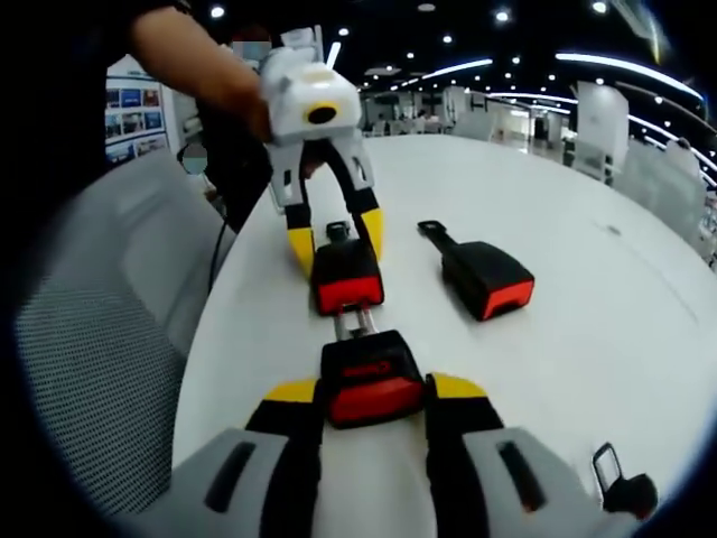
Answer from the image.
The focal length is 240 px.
Find the depth of point (273, 158). Answer in centimeters. Round it. Answer in JSON. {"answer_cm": 17}
i need the depth for point (184, 277)
Answer in centimeters. Round it. Answer in JSON. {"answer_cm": 21}
Say the depth of point (229, 382). Answer in centimeters. Round it. Answer in JSON. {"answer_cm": 13}
how much deeper in the frame is point (476, 94) than point (289, 243)
Answer in centimeters. Round it. Answer in JSON. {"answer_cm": 381}
How long would a straight line from point (229, 382) to point (273, 158) be, in centimeters? Round it. Answer in JSON. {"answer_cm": 18}
